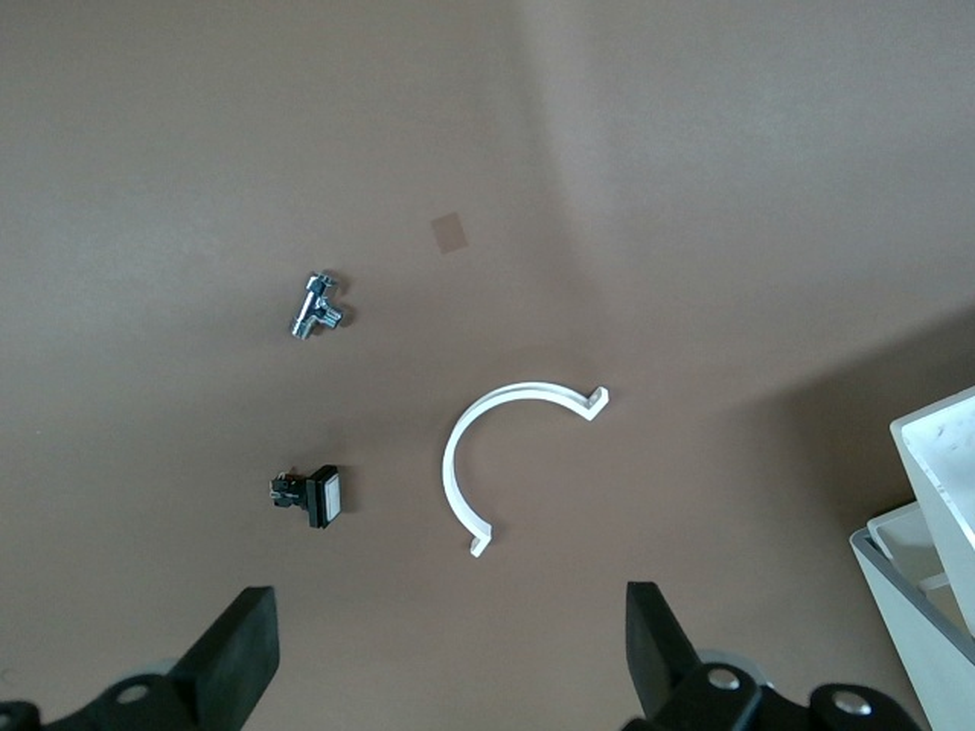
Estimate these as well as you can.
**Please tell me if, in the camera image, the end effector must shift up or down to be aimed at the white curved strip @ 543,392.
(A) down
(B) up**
(B) up

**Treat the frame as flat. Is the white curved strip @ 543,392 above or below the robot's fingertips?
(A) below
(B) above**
(B) above

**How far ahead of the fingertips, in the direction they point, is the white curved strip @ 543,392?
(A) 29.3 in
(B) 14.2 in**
(B) 14.2 in

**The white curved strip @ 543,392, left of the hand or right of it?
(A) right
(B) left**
(A) right

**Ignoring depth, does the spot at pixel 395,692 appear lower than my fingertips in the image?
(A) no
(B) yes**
(B) yes

